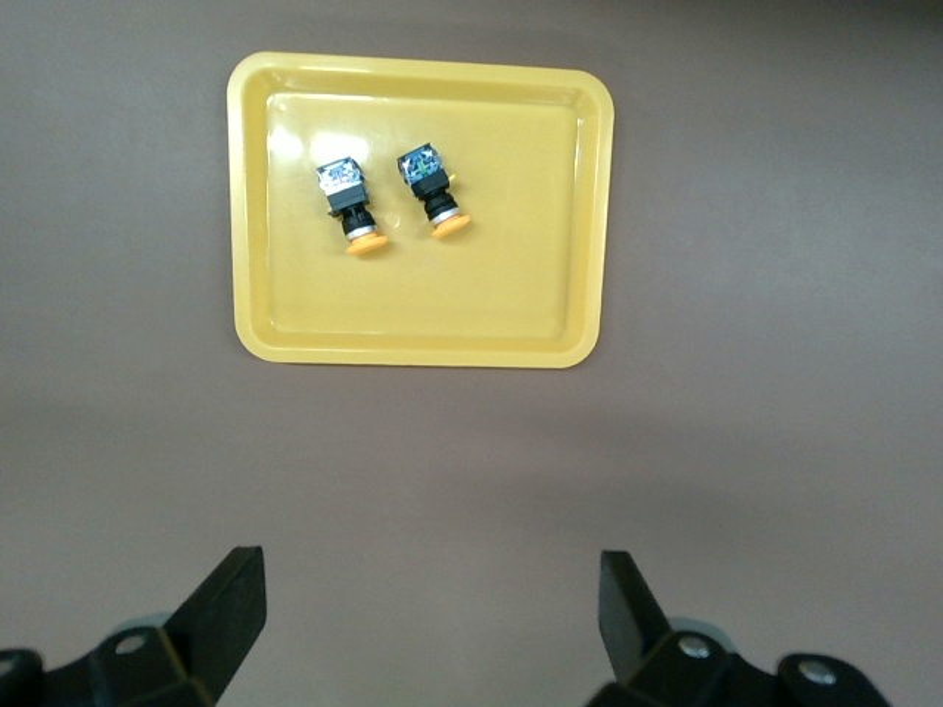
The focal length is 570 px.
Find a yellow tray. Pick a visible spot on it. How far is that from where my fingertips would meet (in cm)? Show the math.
Where the fingertips would meet: at (437, 563), depth ≈ 16.4 cm
Yellow tray: at (560, 295), depth ≈ 55.5 cm
Forward = object depth - fingertip depth = 55.5 - 16.4 = 39.1 cm
Right of the fingertips ≈ 9.4 cm
Down from the fingertips ≈ -11.9 cm
Straight-line distance = √(forward² + right² + down²) = √(39.1² + 9.4² + (-11.9)²) = 41.9 cm
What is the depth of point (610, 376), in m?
0.57
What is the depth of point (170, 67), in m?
0.50
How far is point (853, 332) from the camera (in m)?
0.58
